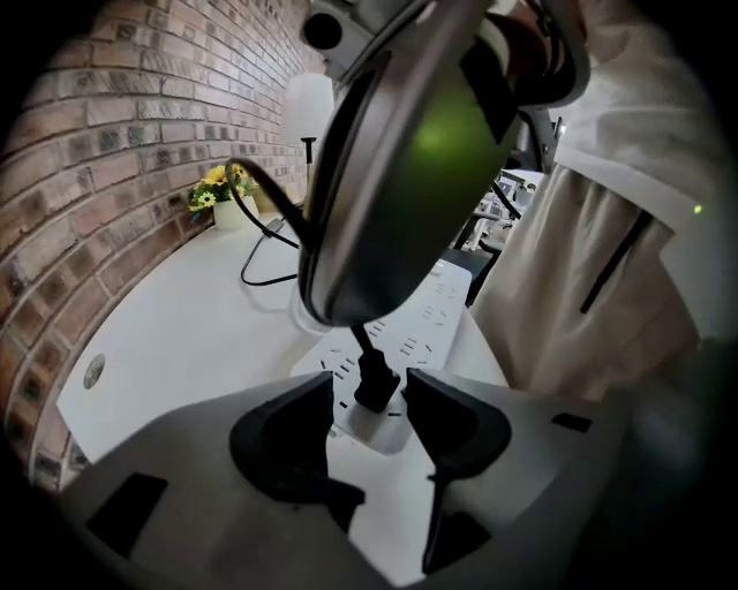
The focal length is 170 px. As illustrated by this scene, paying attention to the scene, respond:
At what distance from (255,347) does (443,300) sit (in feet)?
0.633

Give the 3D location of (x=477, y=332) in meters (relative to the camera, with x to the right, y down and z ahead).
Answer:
(0.127, 0.052, 0.184)

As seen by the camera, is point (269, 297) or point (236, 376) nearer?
point (236, 376)

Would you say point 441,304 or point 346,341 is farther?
point 441,304

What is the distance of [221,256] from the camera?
27.6cm

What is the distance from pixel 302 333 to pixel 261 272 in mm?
143

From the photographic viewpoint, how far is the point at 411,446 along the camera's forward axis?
0.305 feet

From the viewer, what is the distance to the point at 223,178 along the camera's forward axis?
29.5 cm

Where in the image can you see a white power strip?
(444, 317)

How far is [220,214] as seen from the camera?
35.6cm

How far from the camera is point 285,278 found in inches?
8.94

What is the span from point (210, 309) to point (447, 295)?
286 millimetres

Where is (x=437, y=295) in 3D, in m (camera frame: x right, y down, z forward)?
(0.069, 0.007, 0.172)

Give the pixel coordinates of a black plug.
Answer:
(371, 386)

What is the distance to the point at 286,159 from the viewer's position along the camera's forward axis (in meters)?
0.891

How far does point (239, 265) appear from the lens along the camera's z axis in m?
0.255

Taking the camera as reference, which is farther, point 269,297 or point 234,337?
point 269,297

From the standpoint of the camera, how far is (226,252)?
0.286 meters

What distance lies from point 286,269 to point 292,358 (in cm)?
15.6
